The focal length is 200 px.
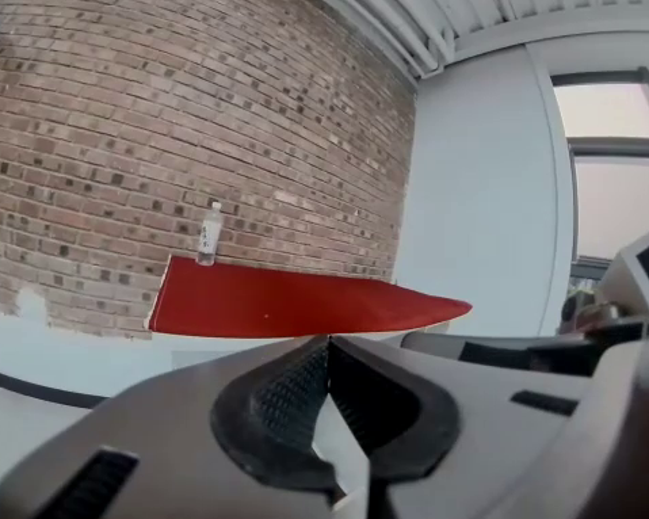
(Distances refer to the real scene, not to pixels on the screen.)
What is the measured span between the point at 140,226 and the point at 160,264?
0.532ft

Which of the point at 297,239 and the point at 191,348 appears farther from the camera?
the point at 297,239

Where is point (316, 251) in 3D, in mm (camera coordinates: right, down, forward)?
(-44, -43, 1091)

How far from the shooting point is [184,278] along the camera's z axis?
45.4 cm

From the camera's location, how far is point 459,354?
96 millimetres

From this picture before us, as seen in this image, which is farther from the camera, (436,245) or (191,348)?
(436,245)

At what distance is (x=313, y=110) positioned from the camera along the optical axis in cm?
91.5

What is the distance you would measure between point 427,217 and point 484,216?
40.3 centimetres

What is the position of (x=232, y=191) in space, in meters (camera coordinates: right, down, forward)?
(-0.386, -0.277, 0.777)

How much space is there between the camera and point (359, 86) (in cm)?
106.7

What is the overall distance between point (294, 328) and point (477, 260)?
1.241m

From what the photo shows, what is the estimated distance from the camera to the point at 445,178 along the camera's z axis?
50.67 inches

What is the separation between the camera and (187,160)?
2.112 ft

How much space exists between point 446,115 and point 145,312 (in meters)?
2.265

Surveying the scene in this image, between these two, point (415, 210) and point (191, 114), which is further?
point (415, 210)

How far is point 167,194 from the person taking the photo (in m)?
0.630

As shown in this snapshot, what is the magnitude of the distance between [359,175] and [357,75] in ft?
2.361

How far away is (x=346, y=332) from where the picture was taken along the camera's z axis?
1.229ft

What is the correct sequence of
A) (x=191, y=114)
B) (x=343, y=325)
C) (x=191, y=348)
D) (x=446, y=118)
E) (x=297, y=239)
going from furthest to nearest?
(x=446, y=118)
(x=297, y=239)
(x=191, y=114)
(x=343, y=325)
(x=191, y=348)

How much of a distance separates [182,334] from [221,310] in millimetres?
114

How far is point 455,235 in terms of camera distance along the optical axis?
121.1 centimetres

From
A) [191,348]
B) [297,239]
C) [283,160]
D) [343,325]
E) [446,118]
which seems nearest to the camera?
[191,348]

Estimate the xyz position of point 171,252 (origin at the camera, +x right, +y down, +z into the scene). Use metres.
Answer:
(-0.588, -0.013, 0.681)
